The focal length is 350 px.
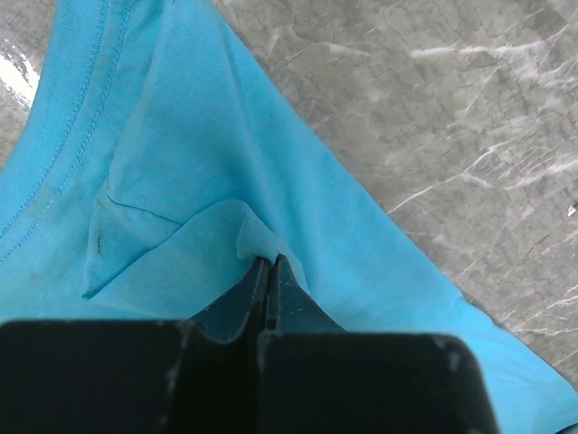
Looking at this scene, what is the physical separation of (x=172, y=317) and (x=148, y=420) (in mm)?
175

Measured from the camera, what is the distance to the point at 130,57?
5.32 inches

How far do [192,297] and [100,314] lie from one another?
47 mm

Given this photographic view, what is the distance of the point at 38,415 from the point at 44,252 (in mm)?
157

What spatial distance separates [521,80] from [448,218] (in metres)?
0.088

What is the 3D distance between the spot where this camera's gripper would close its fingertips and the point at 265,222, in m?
0.039

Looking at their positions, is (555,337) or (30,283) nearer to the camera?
(30,283)

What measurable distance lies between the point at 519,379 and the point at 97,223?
42.2 centimetres

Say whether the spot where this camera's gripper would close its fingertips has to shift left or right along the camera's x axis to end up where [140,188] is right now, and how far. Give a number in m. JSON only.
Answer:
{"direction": "left", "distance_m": 0.059}

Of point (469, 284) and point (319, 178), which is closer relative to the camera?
point (319, 178)

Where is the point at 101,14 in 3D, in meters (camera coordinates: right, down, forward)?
(-0.067, -0.074, 0.126)

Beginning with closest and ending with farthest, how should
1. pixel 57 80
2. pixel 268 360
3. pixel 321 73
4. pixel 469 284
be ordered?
pixel 268 360 → pixel 57 80 → pixel 321 73 → pixel 469 284

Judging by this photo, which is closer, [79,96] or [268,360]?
[268,360]

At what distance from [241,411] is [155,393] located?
0.042m

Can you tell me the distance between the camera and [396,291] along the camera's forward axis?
241mm

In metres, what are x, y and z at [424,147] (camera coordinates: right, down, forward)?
(0.077, -0.040, 0.199)

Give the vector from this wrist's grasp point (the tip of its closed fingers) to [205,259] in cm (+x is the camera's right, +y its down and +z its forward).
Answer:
(-3.7, 0.3, 3.4)

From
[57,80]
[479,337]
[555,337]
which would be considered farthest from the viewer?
[555,337]

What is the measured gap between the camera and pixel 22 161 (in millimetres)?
139

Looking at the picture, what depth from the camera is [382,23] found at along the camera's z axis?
16.1 centimetres

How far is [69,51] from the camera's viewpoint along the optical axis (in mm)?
128

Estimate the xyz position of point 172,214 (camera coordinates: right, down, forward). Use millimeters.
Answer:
(-54, -2, 168)

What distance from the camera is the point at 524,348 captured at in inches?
13.22

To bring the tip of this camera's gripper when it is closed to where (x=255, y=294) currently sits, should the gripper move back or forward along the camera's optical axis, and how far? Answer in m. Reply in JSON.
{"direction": "back", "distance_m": 0.051}

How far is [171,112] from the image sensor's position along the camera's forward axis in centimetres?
14.6

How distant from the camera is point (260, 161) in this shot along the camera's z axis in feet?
0.556

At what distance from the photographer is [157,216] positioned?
16.6cm
